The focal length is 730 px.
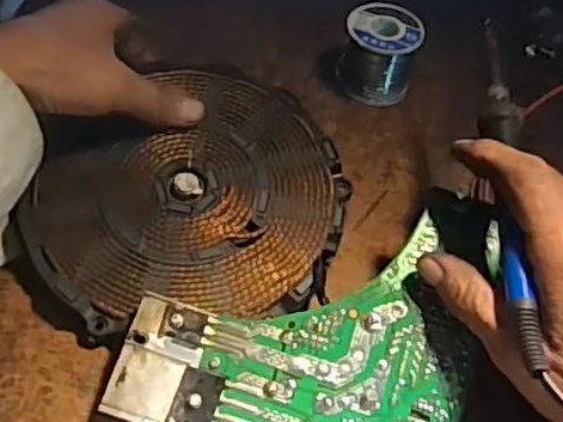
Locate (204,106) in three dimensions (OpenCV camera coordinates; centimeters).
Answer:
(-4.7, -6.5, 45.3)

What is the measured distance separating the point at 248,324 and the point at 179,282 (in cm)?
5.4

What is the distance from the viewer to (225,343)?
1.186ft

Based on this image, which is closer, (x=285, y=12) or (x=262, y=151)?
(x=262, y=151)

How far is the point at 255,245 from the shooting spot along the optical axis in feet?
1.355

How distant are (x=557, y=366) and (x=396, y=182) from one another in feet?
0.613

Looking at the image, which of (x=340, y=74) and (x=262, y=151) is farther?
(x=340, y=74)

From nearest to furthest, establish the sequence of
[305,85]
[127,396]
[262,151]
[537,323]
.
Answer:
[537,323] → [127,396] → [262,151] → [305,85]

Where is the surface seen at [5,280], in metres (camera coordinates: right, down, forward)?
(-0.153, 0.038, 0.407)

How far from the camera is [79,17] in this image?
399 millimetres

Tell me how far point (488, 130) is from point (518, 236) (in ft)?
0.241

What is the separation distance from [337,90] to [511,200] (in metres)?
0.216

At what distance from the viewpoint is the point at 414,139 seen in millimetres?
500

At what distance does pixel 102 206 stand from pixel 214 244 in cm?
6.7

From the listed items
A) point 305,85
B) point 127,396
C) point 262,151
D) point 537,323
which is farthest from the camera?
point 305,85

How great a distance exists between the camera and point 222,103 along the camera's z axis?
0.458 metres

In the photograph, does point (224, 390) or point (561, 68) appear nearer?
point (224, 390)

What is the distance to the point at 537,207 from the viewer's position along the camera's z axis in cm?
32.2

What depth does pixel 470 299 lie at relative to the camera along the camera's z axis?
0.341 meters

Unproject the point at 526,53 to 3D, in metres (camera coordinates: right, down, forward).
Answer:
(0.192, -0.124, 0.570)

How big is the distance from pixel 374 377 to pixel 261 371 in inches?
2.18

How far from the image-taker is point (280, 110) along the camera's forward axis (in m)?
0.458

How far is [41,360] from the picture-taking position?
0.381 metres
